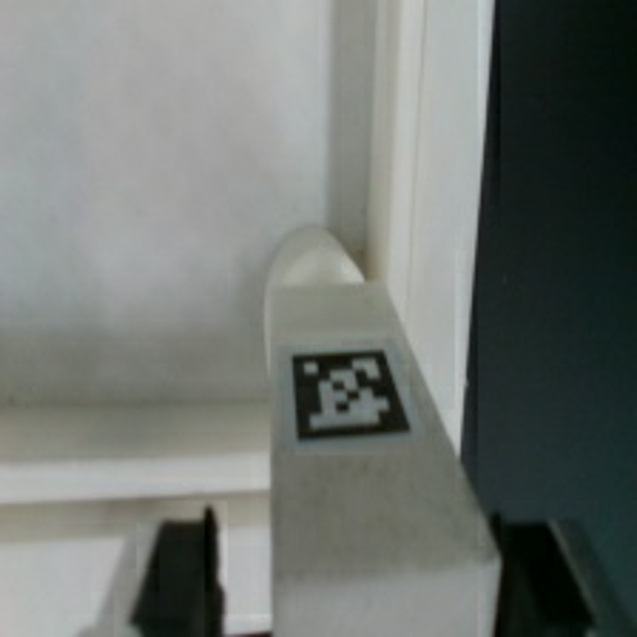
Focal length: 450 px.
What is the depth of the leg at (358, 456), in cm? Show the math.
Real size: about 3.1 cm
Opposite edges: (273, 458), (452, 455)
Apparent size = sqrt((452 - 273)^2 + (458 - 455)^2) = 179 px
Depth = focal length * real size / apparent size = 450 * 3.1 / 179 = 7.8 cm
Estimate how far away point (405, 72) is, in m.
0.128
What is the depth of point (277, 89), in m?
0.148
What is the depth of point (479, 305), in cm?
17.4
